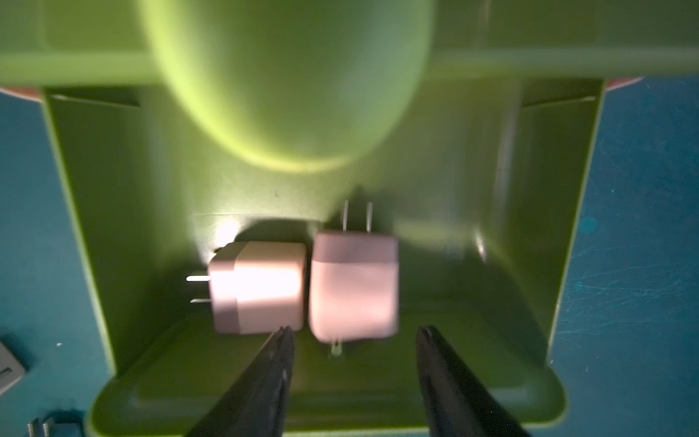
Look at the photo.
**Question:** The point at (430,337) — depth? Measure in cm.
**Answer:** ~8.9cm

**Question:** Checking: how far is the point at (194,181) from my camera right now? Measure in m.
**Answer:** ~0.145m

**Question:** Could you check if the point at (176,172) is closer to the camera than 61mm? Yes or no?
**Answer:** no

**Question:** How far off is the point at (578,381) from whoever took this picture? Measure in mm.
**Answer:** ~237mm

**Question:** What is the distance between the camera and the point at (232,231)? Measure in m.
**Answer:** ~0.156m

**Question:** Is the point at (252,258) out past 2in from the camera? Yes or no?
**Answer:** yes

